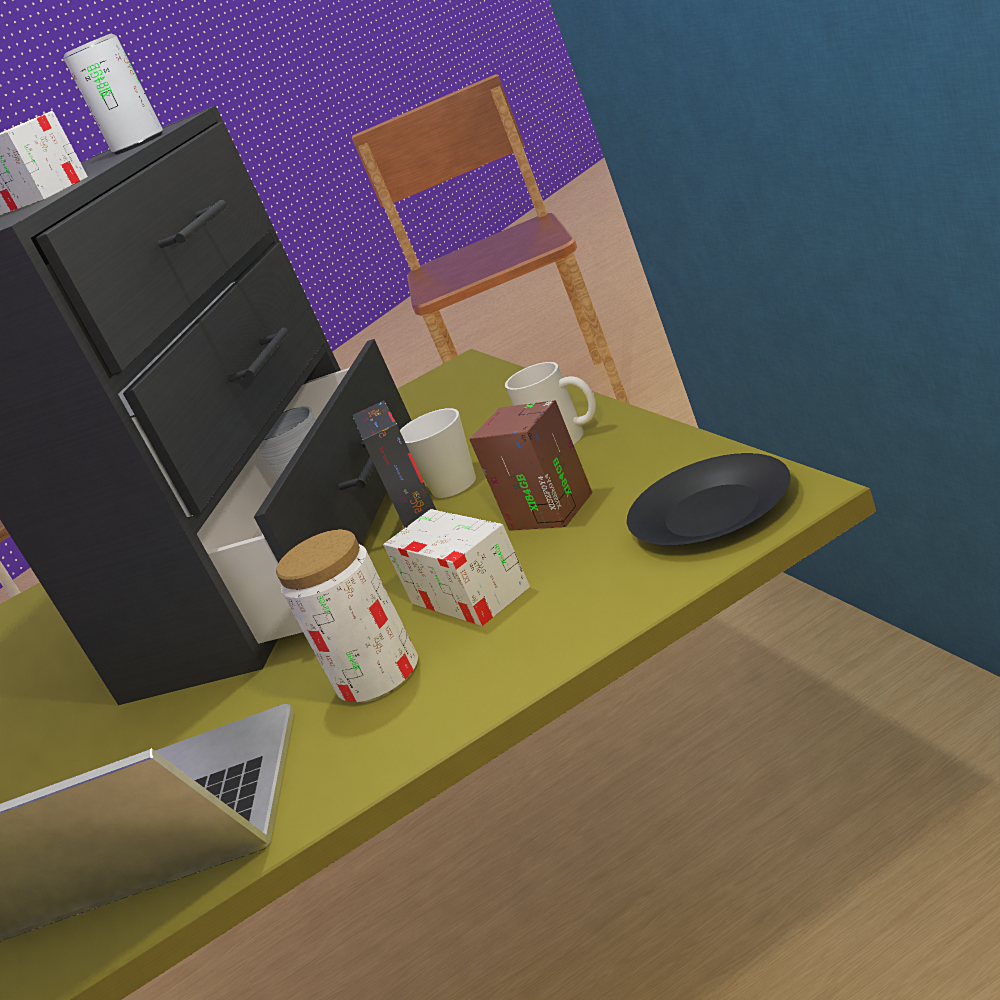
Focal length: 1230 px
Query: The plate seen at 708,499 — depth? Answer in m. Round it. Return JSON.
Result: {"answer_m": 1.3}
Query: Where along the depth axis is the jar seen at 347,616, counting from the camera? Answer in m. Round it. Return JSON.
Result: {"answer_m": 1.1}
Query: dist the plate seen at 708,499 to pixel 354,400? Answer in m. Round it. Return JSON.
Result: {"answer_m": 0.5}
Query: Tell me whether the cup seen at 440,452 is closer to the camera than pixel 925,652. Return JSON.
Result: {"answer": true}
Query: Along the viewing direction, how far away is the can seen at 113,94? Answer in m. Round it. Return JSON.
Result: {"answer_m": 1.4}
Query: distance from camera to pixel 354,400? Answer in m. Round it. Return JSON.
Result: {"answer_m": 1.6}
